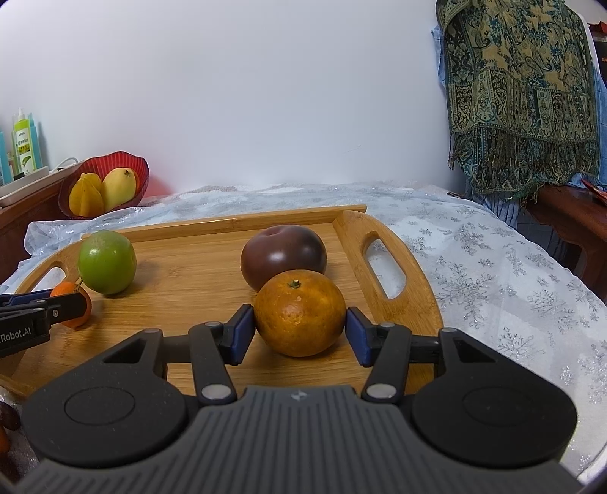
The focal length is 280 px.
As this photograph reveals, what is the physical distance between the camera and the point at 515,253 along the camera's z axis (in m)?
0.268

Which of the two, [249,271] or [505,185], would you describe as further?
[505,185]

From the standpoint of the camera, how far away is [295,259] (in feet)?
0.636

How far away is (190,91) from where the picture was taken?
54.8 centimetres

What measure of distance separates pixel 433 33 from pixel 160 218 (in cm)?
70.8

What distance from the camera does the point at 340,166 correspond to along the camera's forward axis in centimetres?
64.5

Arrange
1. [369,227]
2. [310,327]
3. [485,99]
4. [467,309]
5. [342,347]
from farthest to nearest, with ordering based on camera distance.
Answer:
1. [485,99]
2. [369,227]
3. [467,309]
4. [342,347]
5. [310,327]

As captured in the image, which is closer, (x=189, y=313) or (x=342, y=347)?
(x=342, y=347)

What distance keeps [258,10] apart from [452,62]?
0.458m

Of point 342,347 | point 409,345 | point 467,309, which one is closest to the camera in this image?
point 409,345

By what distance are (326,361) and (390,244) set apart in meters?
0.108

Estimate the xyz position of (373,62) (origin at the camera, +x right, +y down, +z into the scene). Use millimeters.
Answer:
(164, -409, 532)

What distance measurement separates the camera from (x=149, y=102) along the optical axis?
0.550 metres

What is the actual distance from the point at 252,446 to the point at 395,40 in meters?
0.722

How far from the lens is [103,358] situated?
62mm

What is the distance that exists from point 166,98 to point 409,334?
0.691 metres

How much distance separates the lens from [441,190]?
539mm

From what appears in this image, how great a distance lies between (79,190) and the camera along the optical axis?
39.2 centimetres

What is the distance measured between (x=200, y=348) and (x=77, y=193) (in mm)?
509

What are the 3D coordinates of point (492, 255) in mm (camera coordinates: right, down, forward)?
(220, 14, 270)

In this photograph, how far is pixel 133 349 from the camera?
75 millimetres

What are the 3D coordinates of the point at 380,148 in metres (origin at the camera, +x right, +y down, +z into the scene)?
(0.188, -0.223, 0.626)

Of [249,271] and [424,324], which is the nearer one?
[424,324]
